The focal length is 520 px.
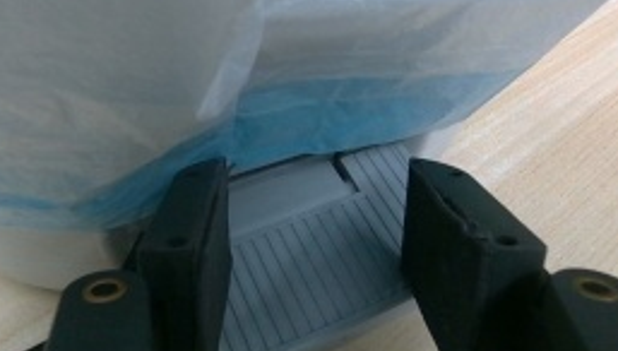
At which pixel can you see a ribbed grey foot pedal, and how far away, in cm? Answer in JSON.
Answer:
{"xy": [311, 265], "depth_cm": 10.0}

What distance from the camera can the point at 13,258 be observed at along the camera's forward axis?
97mm

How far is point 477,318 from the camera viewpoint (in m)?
0.075

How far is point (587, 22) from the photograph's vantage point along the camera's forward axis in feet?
0.781

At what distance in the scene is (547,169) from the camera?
178 millimetres

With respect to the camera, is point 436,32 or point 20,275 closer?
point 436,32

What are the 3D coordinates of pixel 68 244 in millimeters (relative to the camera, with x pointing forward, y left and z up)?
(91, 43, -12)

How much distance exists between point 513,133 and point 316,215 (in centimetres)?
10.9

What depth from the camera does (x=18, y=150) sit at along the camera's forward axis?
74mm

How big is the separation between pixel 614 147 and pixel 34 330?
0.629 ft

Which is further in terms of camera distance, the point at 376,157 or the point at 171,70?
the point at 376,157

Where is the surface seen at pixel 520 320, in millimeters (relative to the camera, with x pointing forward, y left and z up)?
(76, -30, -21)

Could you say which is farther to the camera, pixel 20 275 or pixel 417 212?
pixel 20 275

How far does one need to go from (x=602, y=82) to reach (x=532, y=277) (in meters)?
0.170

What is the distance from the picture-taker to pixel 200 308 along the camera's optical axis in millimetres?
72

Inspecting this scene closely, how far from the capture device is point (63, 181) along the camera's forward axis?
0.278ft

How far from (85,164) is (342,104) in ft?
0.143

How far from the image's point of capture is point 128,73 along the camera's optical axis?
6.6 cm
